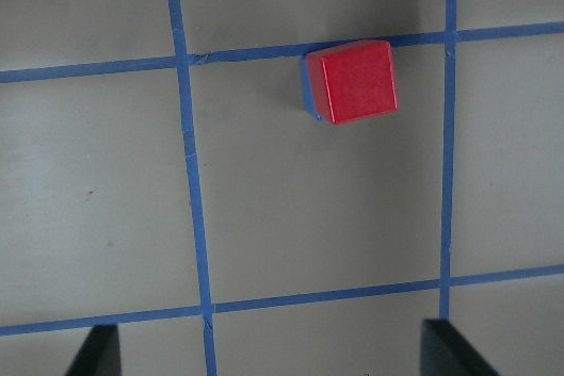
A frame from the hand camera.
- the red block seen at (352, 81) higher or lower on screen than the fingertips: higher
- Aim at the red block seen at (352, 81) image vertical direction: up
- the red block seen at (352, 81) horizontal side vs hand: right
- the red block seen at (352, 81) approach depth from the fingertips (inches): 7.7
